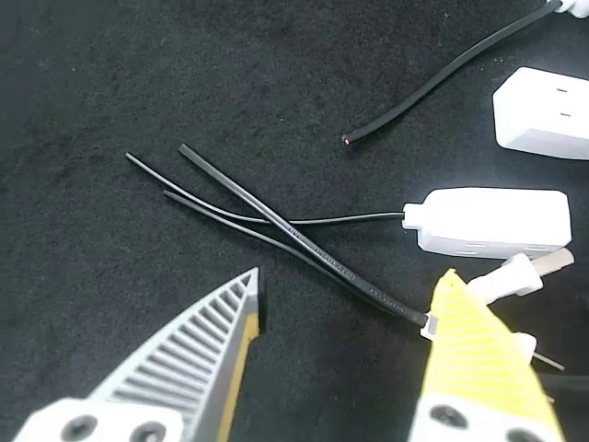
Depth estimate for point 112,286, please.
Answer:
0.177 m.
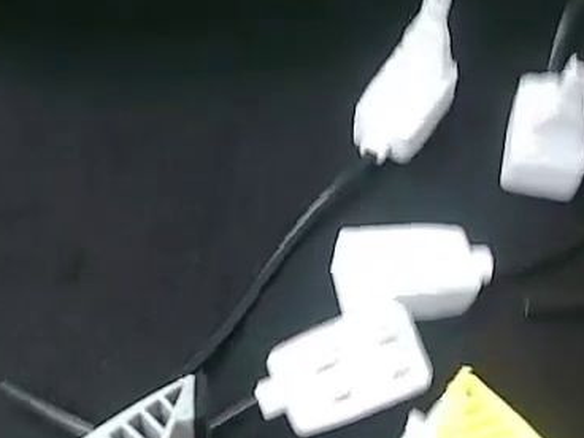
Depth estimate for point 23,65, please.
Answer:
0.341 m.
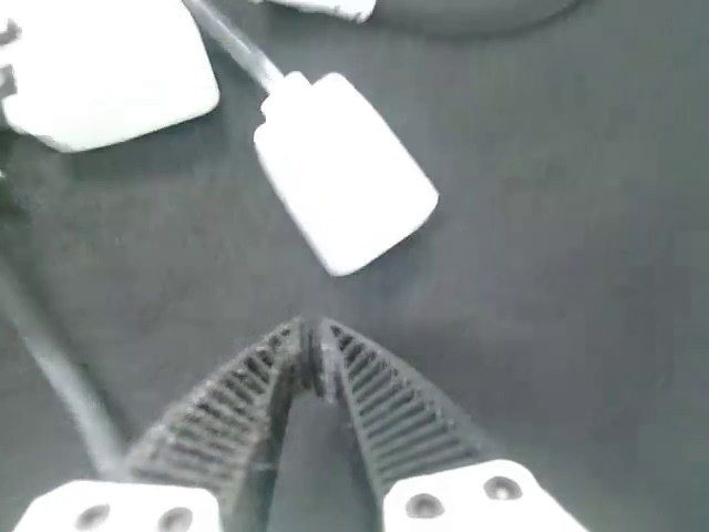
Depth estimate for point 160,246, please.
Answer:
0.150 m.
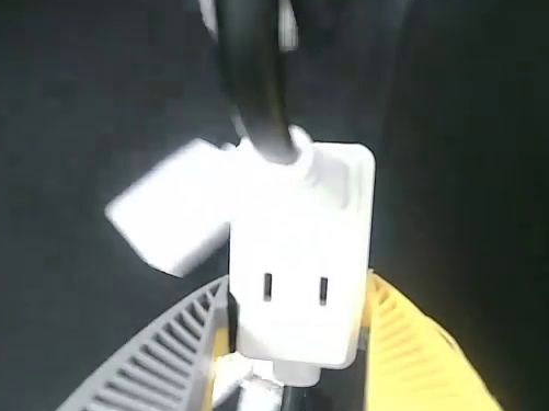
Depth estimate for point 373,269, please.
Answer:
0.200 m.
